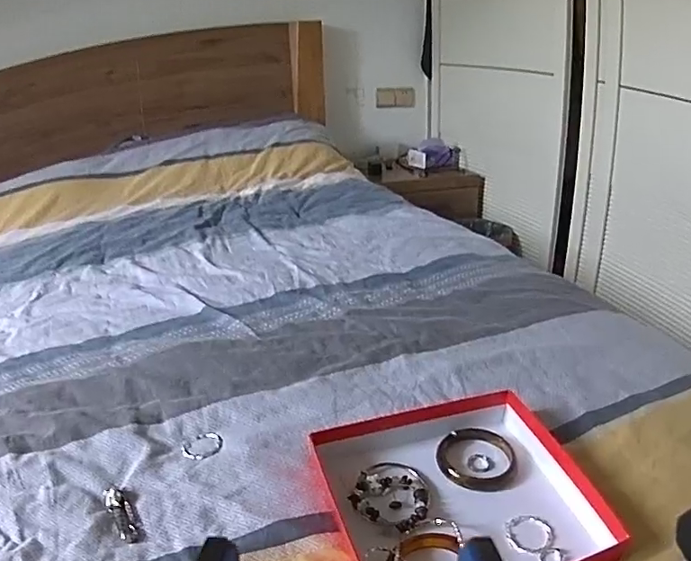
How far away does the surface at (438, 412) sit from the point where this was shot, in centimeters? 50.5 centimeters.
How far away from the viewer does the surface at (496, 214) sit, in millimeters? 2021 millimeters.
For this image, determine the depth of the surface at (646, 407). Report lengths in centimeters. 53.6 centimeters.
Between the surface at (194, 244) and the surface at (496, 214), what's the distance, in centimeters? 128.4 centimeters.
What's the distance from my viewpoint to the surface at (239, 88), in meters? 1.906 meters.
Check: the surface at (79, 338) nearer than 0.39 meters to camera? No.
